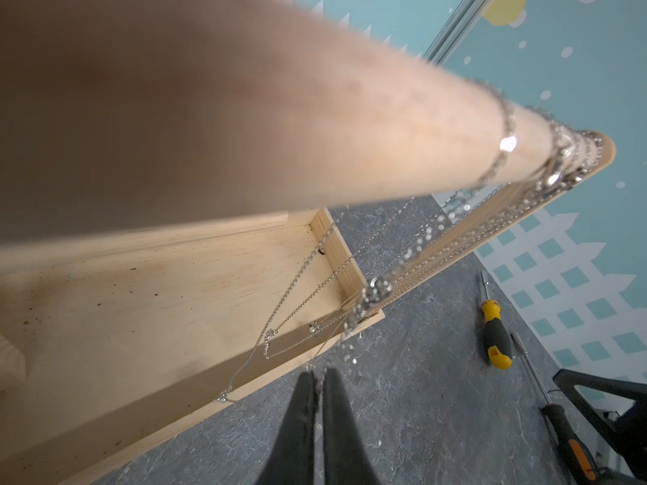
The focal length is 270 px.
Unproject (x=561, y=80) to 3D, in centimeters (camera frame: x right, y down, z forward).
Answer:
(42.8, -27.4, 49.7)

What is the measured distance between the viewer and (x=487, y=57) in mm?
571

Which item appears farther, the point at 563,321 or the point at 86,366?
the point at 563,321

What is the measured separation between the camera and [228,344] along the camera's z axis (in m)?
0.24

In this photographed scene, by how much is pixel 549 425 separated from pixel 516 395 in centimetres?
6.2

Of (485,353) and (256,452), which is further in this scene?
(485,353)

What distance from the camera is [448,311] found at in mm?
429

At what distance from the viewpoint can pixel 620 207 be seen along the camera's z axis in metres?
0.47

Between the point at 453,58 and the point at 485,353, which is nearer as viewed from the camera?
the point at 485,353

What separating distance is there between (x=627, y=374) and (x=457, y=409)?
41.0 cm

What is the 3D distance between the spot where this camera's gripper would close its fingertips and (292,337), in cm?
18.4

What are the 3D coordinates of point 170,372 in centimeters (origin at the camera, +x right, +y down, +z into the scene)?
(-11.7, 9.3, 20.6)

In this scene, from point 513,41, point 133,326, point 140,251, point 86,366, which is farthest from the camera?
point 513,41

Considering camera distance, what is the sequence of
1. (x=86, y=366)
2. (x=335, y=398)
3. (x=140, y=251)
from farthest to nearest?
(x=140, y=251) > (x=86, y=366) > (x=335, y=398)

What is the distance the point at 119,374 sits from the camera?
19.0 centimetres

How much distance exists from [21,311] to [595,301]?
78.0 cm

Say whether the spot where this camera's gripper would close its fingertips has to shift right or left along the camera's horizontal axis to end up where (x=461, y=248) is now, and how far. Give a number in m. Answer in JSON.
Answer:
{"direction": "right", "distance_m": 0.109}

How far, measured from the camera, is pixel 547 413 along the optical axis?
1.345 ft

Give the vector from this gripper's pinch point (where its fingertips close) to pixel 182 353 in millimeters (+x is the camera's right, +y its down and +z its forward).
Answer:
(-110, 35, 120)

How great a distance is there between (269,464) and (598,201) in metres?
0.66

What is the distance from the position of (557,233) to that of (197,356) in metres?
0.64

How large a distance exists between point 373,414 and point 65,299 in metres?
0.28

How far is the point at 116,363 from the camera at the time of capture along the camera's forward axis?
0.630 feet

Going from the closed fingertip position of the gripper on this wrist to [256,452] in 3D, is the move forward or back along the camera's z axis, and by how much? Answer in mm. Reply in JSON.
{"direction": "forward", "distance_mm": 115}

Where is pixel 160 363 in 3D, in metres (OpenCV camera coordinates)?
(-0.125, 0.087, 0.205)

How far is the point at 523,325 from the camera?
0.52 m

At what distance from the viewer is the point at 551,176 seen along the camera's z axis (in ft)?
0.25
